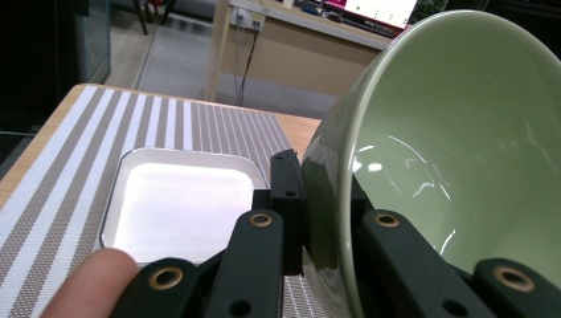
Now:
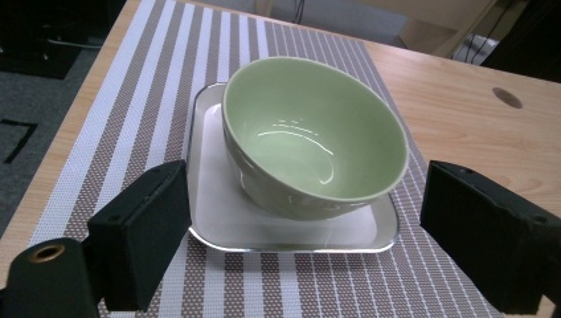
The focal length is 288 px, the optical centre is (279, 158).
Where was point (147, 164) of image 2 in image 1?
[74, 211]
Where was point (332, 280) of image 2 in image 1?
hidden
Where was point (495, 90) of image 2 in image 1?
hidden
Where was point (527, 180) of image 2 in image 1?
hidden
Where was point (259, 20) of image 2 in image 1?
[187, 102]
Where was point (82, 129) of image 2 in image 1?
[17, 187]
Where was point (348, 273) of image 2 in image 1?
hidden
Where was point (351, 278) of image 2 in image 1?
hidden
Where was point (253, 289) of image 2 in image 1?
hidden
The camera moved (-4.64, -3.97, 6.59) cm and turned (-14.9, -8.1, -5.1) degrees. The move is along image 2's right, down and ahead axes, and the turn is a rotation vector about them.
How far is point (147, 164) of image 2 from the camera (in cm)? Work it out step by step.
In image 1: (74, 211)
Lens distortion: small
With the camera's turn undone = (74, 211) rotated by (14.9, 8.1, 5.1) degrees = (131, 119)
Shift in y = 119 − 164 = -45 px
Pixels from centre = 119 − 158 = -39 px
Depth = (focal length × move down − pixels from centre × move ahead) / shift = (288 × (-3.97) − (-39) × 6.59) / (-45) = (-1143.36 − (-257.01)) / (-45) = -886.35 / (-45) = 19.7 cm
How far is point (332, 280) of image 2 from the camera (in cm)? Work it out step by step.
In image 1: hidden, so can't triangulate
Depth ≈ 18.5 cm
